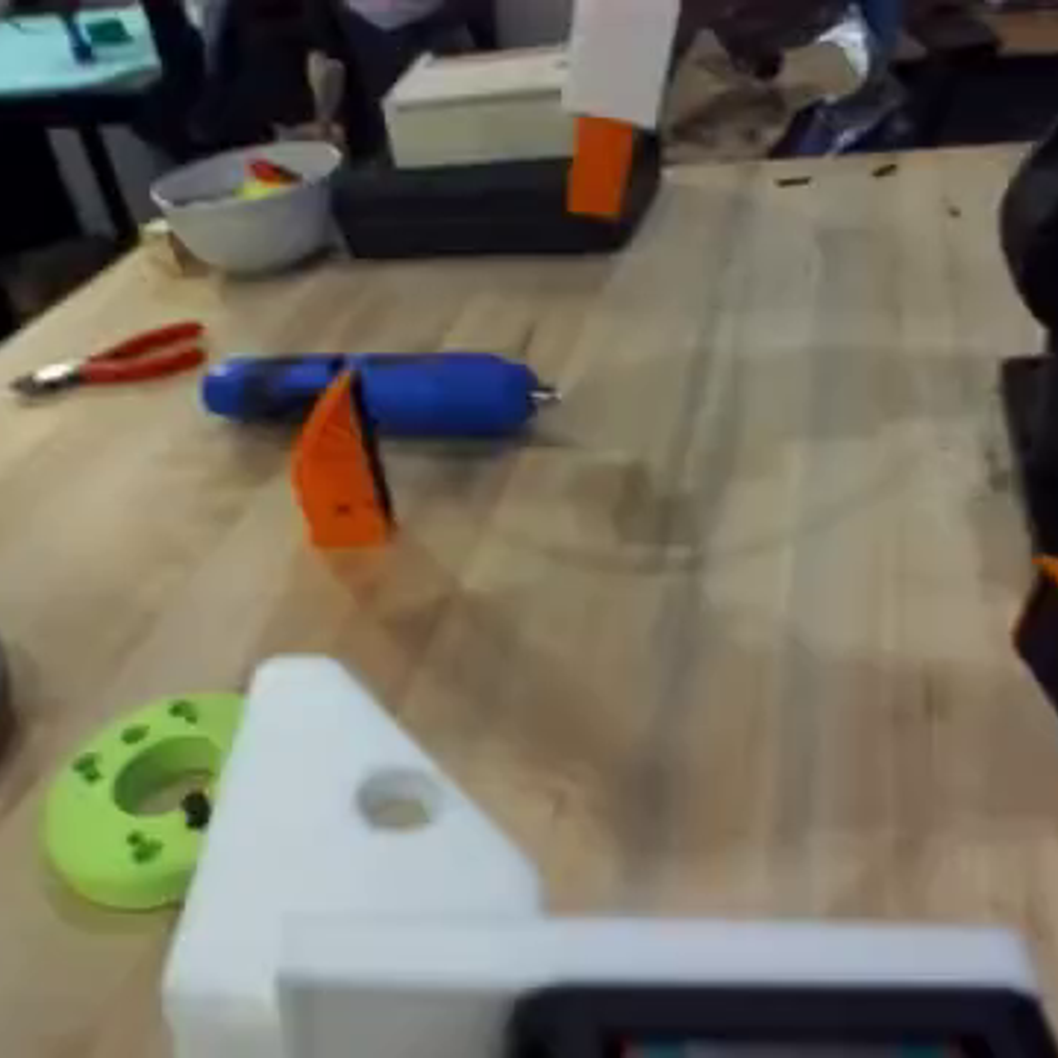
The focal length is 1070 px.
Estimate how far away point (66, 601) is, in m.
0.523
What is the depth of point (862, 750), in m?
0.378
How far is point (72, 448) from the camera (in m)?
0.660
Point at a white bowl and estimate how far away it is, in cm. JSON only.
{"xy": [248, 236], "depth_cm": 81.8}
